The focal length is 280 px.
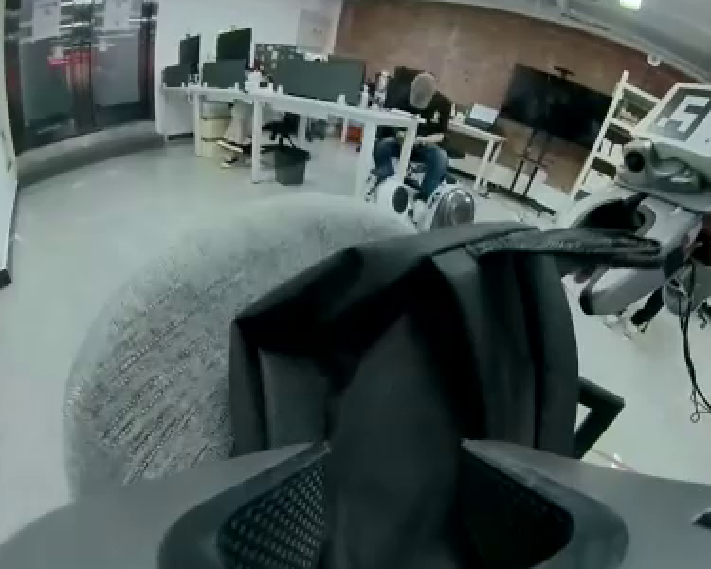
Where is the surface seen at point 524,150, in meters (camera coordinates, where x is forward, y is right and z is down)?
(3.145, 2.133, -1.795)

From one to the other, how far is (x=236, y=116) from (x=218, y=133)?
1.159 feet

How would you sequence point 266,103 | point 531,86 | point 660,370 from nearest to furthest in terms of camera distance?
point 660,370 → point 266,103 → point 531,86

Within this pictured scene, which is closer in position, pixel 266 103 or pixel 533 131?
pixel 266 103

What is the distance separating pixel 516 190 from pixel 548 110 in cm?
112.8

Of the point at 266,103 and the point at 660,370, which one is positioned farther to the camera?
the point at 266,103

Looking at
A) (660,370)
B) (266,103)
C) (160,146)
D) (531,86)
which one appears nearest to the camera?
(660,370)

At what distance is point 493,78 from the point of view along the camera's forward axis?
314.1 centimetres

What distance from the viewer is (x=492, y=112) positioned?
3200 millimetres

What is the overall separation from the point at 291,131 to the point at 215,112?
814 millimetres

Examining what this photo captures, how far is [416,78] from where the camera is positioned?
185.7 cm

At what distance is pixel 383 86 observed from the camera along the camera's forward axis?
4.759 feet

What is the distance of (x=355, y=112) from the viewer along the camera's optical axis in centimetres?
152.5

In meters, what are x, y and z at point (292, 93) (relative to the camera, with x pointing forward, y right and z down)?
(1.766, -0.454, -1.285)

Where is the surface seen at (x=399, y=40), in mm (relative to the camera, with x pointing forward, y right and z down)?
(3661, 531, -3780)

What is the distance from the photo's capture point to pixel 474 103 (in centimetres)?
343.3

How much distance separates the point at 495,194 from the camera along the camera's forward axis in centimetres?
345.4

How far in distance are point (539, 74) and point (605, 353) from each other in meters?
3.29

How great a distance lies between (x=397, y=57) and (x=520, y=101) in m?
2.11

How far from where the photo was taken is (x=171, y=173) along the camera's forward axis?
2.49 m

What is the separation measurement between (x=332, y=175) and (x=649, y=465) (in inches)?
125.83

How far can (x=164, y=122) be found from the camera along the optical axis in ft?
10.86

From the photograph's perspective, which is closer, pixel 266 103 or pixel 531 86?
pixel 266 103
